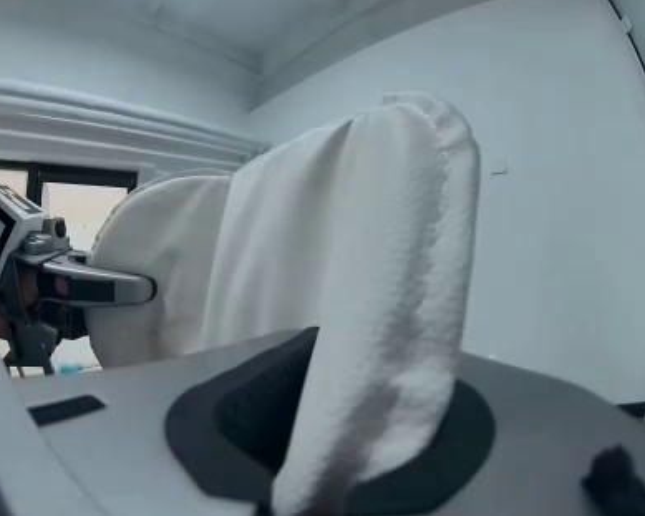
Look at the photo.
Between the point at [498, 204] and the point at [327, 17], how much farther out is the latter? [cm] No need to be exact. Just the number.
60
Find how much deeper the point at [242, 72] is than the point at [554, 296] in this image. [cm] No need to be exact. Just the number.
135
From the camera's point of view, how much farther is the point at [518, 264] than the point at [106, 226]? [cm] No need to be exact. Just the number.
98
How far are the point at [554, 296] and the point at [531, 198] from each other? [cm] No need to be exact. Just the number.
54
I need to know: is the point at [531, 198] over 200 cm from the camera?
nope
